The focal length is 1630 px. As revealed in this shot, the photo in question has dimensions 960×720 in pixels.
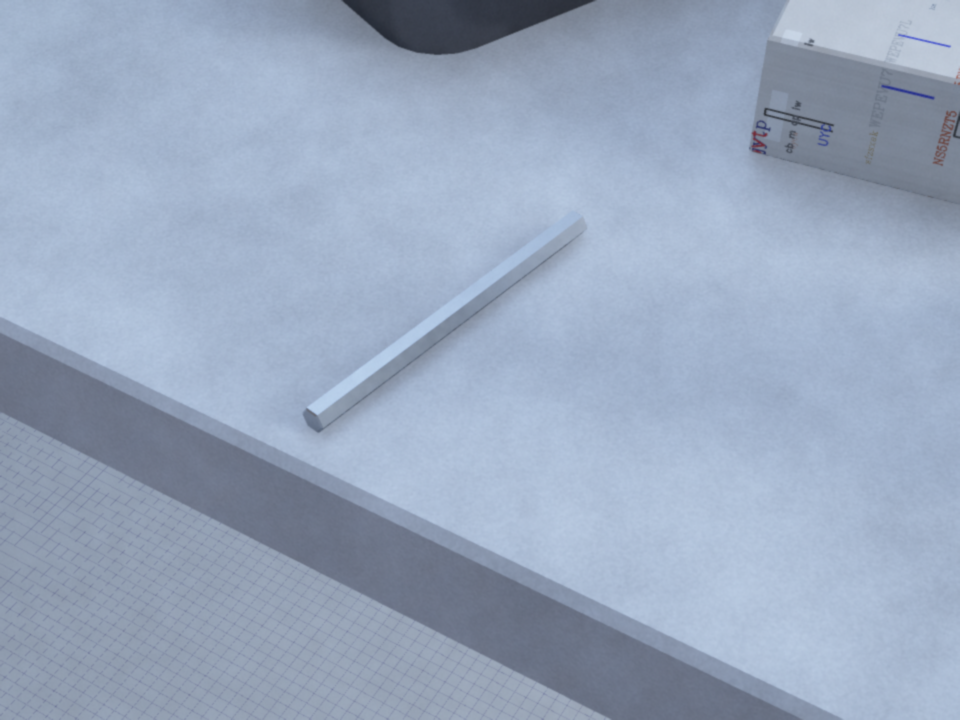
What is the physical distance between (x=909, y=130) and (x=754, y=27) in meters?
0.07

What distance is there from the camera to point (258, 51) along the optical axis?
37.3cm

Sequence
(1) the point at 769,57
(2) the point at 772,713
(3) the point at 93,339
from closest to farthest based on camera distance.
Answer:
(2) the point at 772,713 < (3) the point at 93,339 < (1) the point at 769,57

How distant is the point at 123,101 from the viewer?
35.9 centimetres

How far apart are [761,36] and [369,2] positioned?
0.300 feet

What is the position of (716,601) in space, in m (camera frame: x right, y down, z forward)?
(0.039, 0.040, 0.267)

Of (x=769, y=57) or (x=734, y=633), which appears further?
(x=769, y=57)

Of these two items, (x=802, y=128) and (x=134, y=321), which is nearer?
(x=134, y=321)

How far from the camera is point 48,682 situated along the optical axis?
4.144ft

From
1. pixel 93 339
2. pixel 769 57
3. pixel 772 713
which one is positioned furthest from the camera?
pixel 769 57

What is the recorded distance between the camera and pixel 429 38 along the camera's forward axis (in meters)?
0.37

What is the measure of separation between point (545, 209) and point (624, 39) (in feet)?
0.21

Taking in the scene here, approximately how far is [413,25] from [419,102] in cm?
2.0

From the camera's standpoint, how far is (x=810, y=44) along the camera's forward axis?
32.7cm

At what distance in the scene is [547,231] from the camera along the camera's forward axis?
32.4 centimetres

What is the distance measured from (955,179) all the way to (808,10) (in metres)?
0.05

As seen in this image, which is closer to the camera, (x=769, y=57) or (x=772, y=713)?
(x=772, y=713)

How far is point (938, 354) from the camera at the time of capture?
1.011 feet

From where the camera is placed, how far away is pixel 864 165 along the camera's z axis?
34.1 centimetres

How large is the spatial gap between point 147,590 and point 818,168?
106.2cm

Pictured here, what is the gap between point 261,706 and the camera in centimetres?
125.1

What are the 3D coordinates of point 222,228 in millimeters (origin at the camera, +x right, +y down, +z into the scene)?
(-52, -27, 330)

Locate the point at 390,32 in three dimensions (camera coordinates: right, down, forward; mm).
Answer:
(-21, -75, 375)
